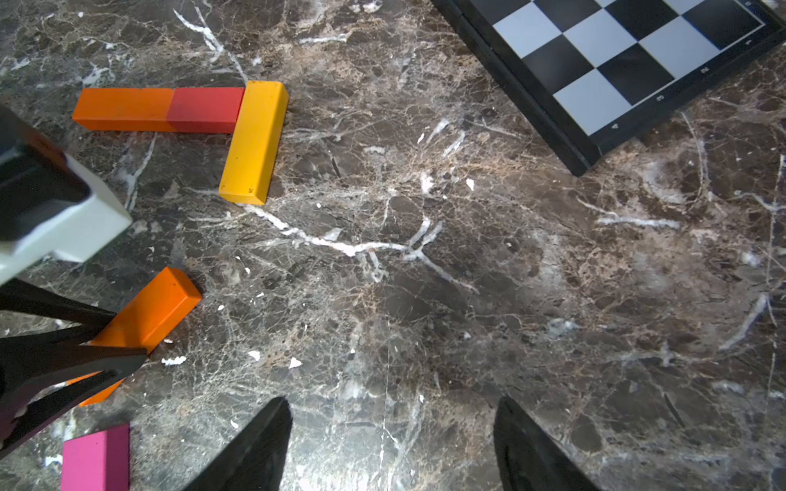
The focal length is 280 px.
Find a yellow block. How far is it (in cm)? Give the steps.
Position in the image: (254, 142)
Edges: (240, 203), (270, 81)
Apparent size = √((270 − 240)² + (203 − 81)²) = 126 px
Physical size ≈ 9.3 cm
Distance = focal length × physical size ÷ apparent size = 280 × 9.3 ÷ 126 = 20.7 cm
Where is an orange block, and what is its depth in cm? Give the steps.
Position in the image: (148, 316)
Edges: (130, 302), (165, 336)
Apparent size = √((165 − 130)² + (336 − 302)²) = 49 px
Physical size ≈ 3.1 cm
Distance = focal length × physical size ÷ apparent size = 280 × 3.1 ÷ 49 = 17.7 cm
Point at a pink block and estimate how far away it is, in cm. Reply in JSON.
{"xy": [95, 459], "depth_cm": 16.5}
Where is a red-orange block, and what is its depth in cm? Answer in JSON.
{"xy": [206, 109], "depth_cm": 21.6}
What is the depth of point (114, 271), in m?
0.21
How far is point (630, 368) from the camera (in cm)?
16.0
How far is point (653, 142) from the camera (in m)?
0.19
